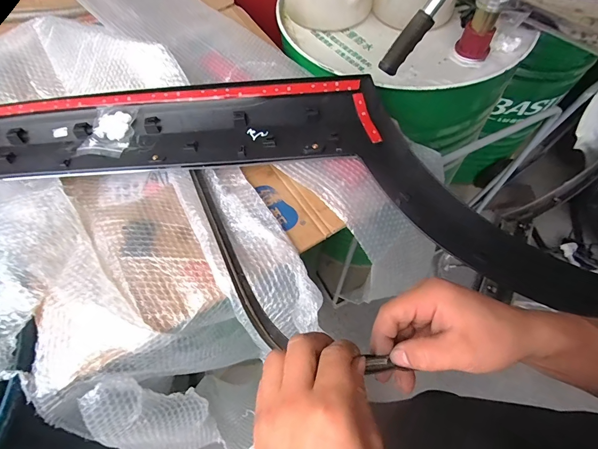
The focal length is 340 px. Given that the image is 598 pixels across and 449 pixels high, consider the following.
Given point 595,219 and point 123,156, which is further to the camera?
point 595,219

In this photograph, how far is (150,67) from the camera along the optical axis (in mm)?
613

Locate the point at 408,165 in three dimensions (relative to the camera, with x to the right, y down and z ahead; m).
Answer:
(0.173, -0.092, 0.530)

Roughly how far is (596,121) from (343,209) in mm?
1392

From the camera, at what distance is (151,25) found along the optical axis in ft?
2.359

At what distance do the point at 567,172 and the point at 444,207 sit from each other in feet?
5.389

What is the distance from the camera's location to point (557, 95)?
1.185 m

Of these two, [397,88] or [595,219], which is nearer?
[397,88]

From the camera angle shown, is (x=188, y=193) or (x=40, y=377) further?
(x=188, y=193)

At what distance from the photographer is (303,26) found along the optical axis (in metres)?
0.758

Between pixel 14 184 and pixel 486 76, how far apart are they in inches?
33.44

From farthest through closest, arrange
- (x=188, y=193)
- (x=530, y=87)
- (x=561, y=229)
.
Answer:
1. (x=561, y=229)
2. (x=530, y=87)
3. (x=188, y=193)

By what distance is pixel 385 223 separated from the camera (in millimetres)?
548

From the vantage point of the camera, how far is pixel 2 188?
0.524 metres

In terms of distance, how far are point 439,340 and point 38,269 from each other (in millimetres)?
516

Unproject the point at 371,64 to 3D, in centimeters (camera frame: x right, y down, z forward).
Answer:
(14.9, -32.7, 68.6)

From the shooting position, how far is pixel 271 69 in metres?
0.695

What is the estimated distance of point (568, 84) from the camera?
1140mm

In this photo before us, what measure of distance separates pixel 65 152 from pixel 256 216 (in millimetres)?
351

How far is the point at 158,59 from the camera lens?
608 millimetres

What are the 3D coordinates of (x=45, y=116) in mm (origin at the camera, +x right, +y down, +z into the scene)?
(-449, -191, 596)

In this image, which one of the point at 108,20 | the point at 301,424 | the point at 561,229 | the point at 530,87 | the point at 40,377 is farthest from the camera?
the point at 561,229

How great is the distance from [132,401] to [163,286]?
0.164 meters
